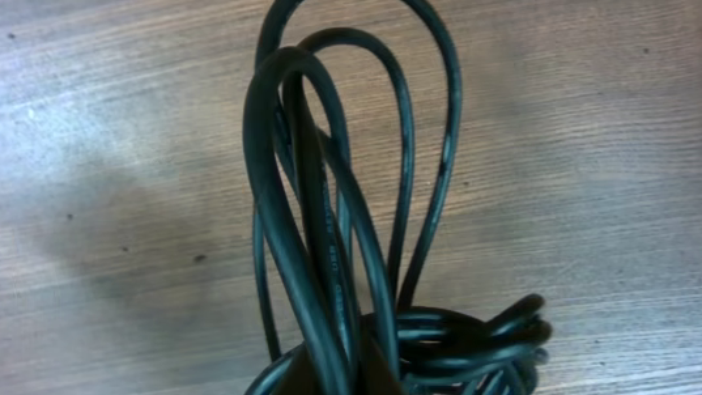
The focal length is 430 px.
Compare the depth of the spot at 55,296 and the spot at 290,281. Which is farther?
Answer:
The farther one is the spot at 55,296.
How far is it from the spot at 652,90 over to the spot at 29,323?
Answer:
That's roughly 397 millimetres.
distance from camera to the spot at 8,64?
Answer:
239 millimetres.
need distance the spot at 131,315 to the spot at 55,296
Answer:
About 48 millimetres, straight-line.
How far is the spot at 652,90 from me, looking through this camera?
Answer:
About 242 millimetres.
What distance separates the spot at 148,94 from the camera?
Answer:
Roughly 242 millimetres.
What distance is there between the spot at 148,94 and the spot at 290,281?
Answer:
219 millimetres or so.
